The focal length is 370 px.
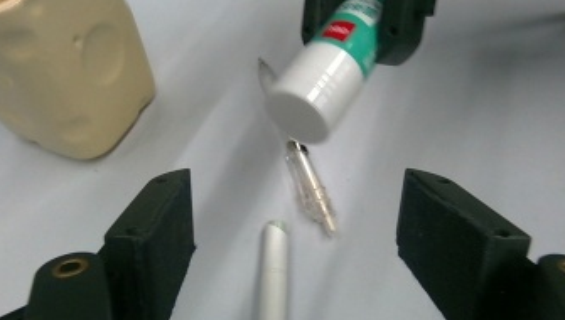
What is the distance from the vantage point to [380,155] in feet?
0.80

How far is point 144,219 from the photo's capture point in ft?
0.24

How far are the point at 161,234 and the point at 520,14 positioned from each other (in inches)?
14.68

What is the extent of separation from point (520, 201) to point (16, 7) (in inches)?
11.03

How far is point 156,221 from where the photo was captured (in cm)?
7.3

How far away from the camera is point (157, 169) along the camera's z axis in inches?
9.20

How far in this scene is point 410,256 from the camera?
9.7 centimetres

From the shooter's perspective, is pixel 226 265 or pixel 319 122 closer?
pixel 319 122

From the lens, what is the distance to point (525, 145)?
251 millimetres

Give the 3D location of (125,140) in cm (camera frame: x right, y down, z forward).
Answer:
(-10.7, -1.3, 24.5)

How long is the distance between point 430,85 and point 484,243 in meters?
0.23

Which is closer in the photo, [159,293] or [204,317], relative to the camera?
[159,293]

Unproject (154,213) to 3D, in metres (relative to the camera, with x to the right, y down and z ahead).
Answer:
(-0.027, 0.011, 0.075)

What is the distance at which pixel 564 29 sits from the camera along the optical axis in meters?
0.32

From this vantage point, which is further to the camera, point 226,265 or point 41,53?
point 226,265

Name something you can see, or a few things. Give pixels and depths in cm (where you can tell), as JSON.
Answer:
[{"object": "beige square cup", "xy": [34, 53], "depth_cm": 16.1}, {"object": "white pen", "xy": [270, 305], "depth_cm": 17.8}, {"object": "clear pen", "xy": [311, 187]}, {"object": "glue stick", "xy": [326, 85], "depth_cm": 12.2}]

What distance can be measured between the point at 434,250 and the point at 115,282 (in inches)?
2.75

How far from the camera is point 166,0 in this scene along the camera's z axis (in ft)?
1.10
